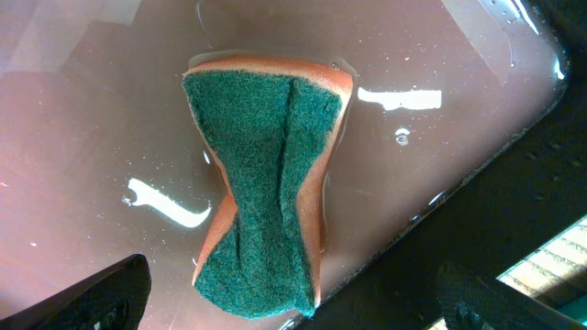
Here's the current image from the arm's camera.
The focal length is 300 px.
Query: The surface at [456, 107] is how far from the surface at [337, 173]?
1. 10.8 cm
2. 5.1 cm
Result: 2
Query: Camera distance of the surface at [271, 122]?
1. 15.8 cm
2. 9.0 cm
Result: 2
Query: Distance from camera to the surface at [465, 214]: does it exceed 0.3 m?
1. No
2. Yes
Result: 1
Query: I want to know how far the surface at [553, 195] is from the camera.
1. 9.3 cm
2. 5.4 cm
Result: 1
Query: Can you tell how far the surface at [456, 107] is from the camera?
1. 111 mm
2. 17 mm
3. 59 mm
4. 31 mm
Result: 1
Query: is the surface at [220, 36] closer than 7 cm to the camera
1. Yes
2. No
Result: 2
